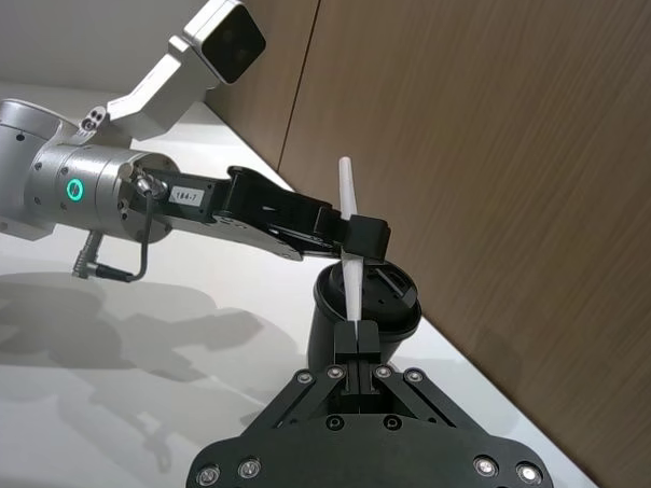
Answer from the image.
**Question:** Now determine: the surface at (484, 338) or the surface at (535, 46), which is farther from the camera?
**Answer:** The surface at (484, 338).

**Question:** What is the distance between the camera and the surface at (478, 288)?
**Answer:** 0.444m.

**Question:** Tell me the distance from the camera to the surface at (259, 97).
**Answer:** 0.754m.

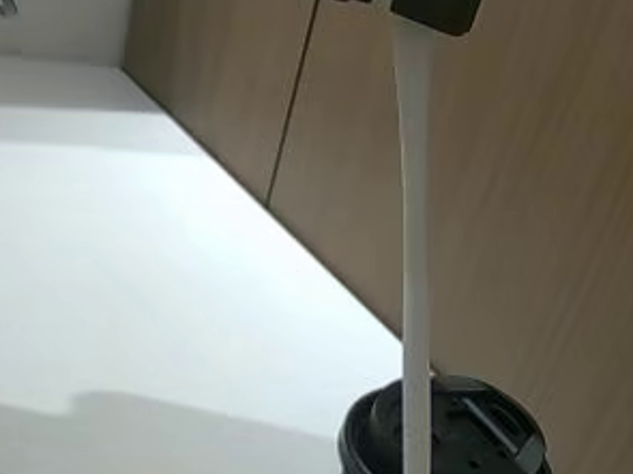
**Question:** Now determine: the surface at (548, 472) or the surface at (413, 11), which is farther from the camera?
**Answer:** The surface at (548, 472).

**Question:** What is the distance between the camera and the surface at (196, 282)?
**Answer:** 0.595m.

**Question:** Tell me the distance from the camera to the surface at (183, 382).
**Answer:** 0.490m.

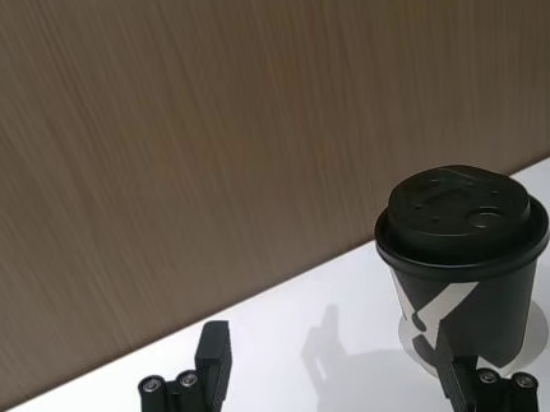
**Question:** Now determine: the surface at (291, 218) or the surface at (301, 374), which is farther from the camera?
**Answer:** The surface at (291, 218).

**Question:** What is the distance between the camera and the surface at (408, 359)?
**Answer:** 0.305m.

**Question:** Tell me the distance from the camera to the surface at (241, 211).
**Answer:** 0.385m.

